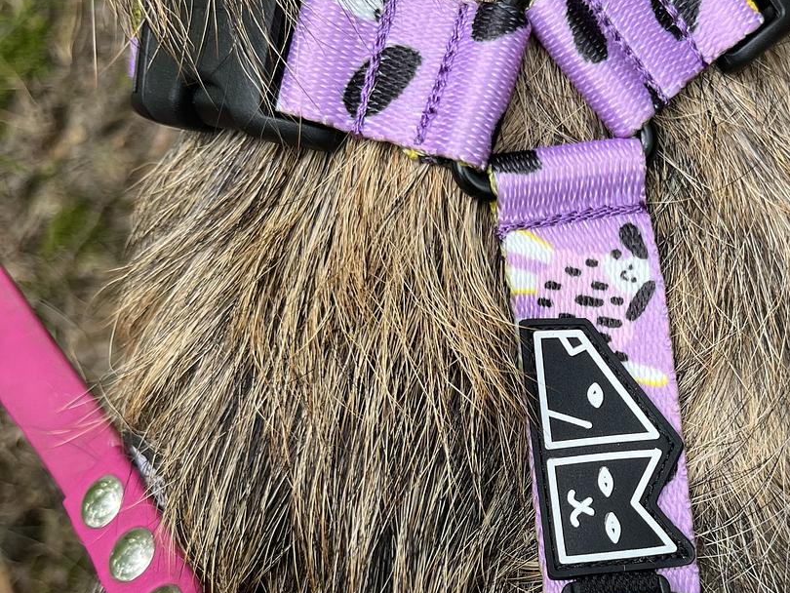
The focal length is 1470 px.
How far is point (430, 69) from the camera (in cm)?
24.0
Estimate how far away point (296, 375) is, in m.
0.243
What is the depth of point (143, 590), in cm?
24.2
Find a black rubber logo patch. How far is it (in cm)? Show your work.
Position in the image: (597, 454)
Opposite edges: (557, 319), (630, 570)
Size in pixels = √((630 − 557)² + (570 − 319)²) = 261 px
Actual size ≈ 4.1 cm
Distance from the camera = focal length × actual size ÷ size in pixels = 1470 × 4.1 ÷ 261 = 23.1 cm
